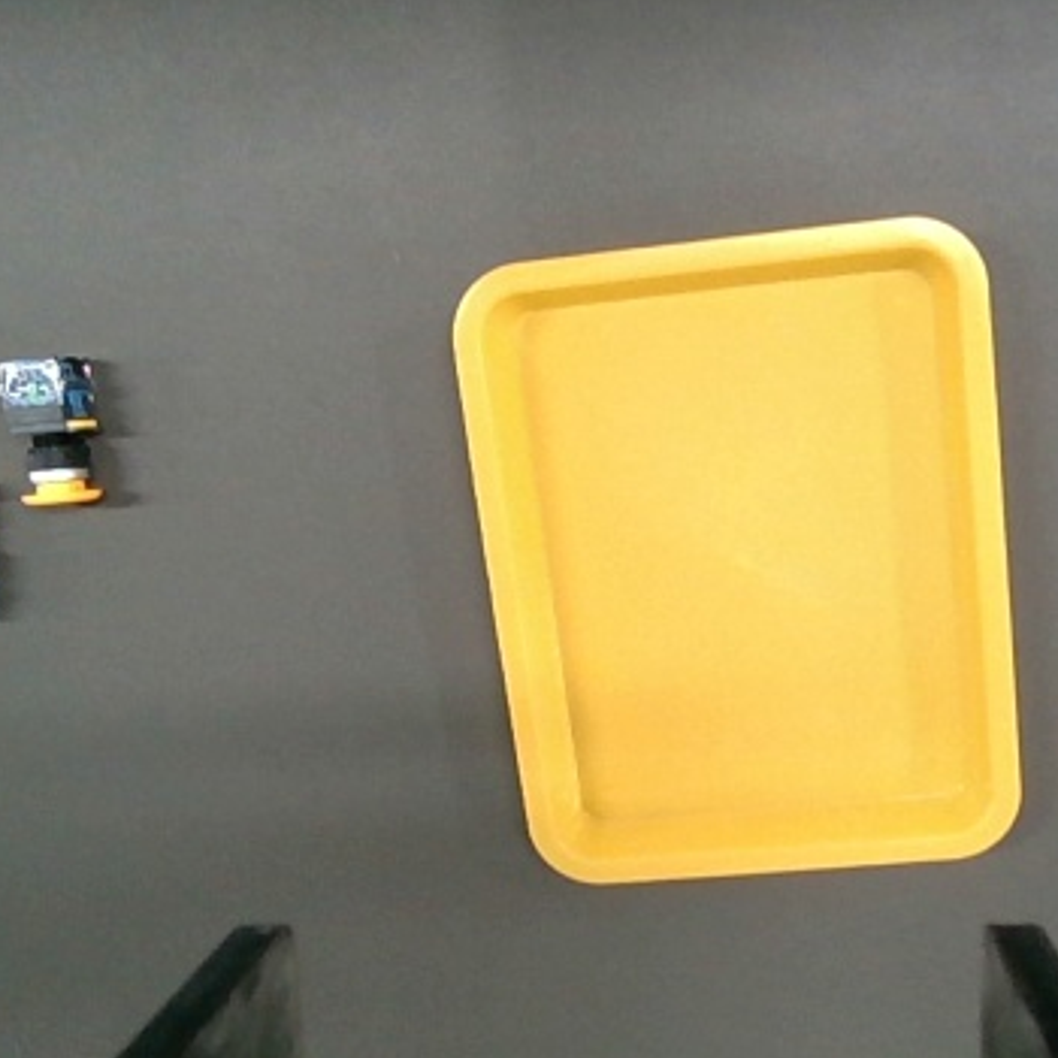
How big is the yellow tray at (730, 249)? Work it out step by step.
Real span ≈ 33.5 cm
Edge pixels: (713, 241), (782, 872)
Span in the image = √((782 − 713)² + (872 − 241)²) = 635 px
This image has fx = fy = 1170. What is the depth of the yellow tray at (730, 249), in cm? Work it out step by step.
Depth = focal length × real span ÷ span in the image = 1170 × 33.5 ÷ 635 = 61.7 cm
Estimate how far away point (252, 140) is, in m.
0.606
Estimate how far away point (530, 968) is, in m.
0.689
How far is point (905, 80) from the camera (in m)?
0.571
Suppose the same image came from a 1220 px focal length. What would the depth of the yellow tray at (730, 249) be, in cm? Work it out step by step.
Depth = focal length × real span ÷ span in the image = 1220 × 33.5 ÷ 635 = 64.4 cm
